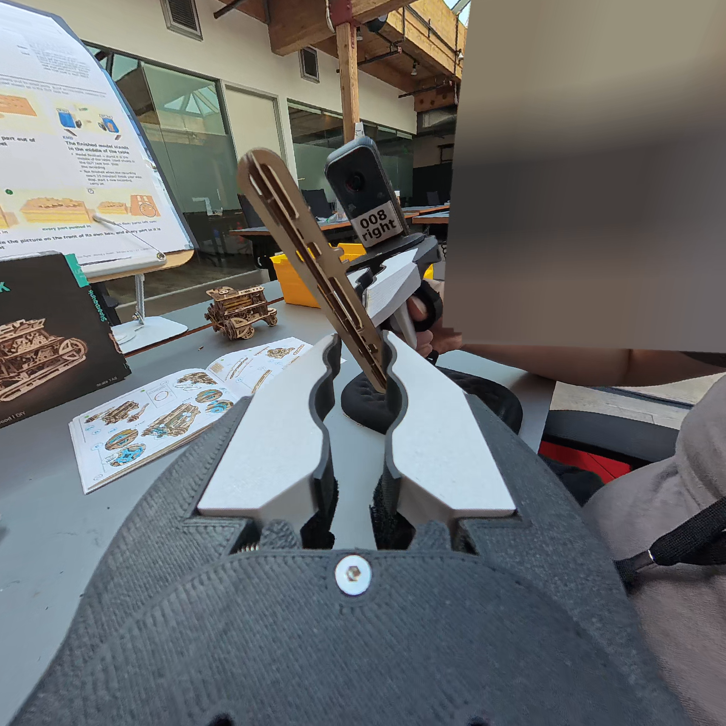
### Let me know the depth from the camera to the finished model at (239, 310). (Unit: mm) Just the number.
501

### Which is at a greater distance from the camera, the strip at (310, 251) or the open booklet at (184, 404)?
open booklet

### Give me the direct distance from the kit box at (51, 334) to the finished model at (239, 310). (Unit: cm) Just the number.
22.3

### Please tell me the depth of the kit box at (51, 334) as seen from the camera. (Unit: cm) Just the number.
35.5

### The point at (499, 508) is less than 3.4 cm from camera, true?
no

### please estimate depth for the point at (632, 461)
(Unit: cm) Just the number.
41.3

